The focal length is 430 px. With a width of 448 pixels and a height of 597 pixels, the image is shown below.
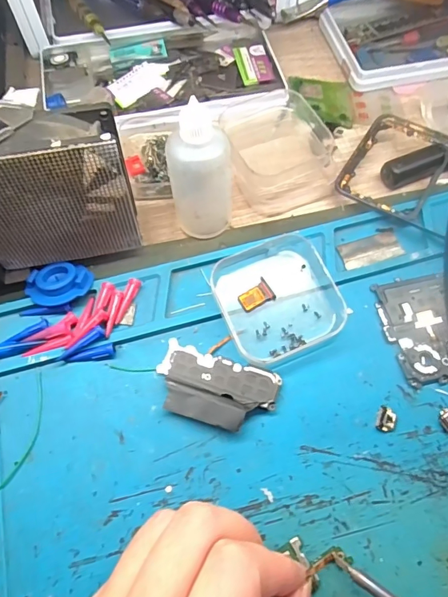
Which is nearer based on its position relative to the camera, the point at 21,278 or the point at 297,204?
the point at 21,278

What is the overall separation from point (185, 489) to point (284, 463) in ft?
0.16

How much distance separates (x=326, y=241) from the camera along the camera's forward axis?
260mm

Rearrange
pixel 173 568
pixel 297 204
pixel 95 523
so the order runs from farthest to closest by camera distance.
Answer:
pixel 297 204 > pixel 95 523 > pixel 173 568

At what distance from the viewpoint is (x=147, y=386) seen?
22.4cm

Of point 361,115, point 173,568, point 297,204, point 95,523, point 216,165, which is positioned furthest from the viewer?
point 361,115

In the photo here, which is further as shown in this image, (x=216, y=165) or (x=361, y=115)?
(x=361, y=115)

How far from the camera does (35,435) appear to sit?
213 mm

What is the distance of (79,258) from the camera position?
25.1 cm

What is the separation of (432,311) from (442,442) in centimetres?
7.1

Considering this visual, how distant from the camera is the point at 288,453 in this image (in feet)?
0.69

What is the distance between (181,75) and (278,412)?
0.26 m

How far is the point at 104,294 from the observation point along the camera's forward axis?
23.8 centimetres

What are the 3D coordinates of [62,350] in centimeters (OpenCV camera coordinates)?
(-8.6, 2.8, 22.7)

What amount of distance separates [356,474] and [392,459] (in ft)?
0.06

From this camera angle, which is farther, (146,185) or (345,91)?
(345,91)

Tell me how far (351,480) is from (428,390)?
0.208 ft

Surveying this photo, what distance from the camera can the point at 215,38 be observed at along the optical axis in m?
0.36

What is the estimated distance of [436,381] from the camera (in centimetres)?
22.4

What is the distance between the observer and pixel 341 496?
20.2 centimetres

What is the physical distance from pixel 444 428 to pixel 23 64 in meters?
0.39

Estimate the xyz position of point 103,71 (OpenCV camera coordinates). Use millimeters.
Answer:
(-95, -179, 336)

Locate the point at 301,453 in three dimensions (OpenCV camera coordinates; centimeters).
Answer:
(3.8, 7.6, 21.0)
